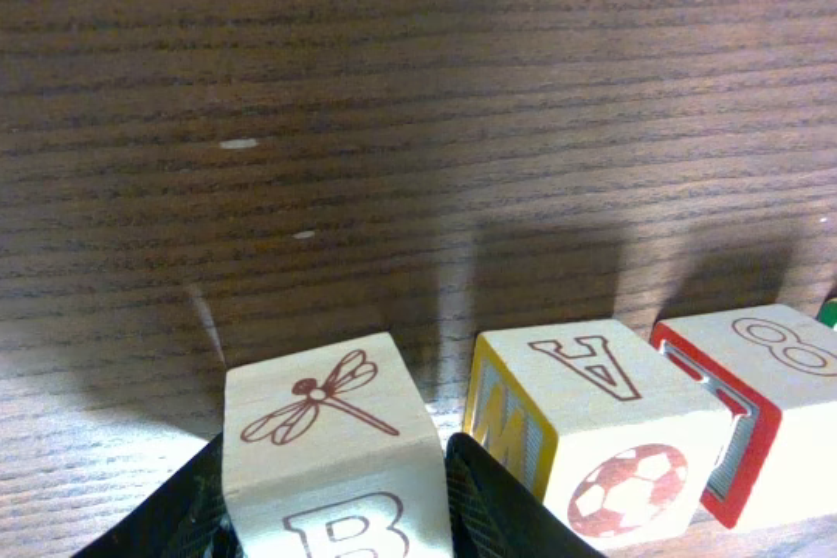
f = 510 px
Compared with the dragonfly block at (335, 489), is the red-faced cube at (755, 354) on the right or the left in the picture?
right
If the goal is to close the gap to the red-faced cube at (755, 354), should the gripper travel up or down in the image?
up
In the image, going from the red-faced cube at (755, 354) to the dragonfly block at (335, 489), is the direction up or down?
down
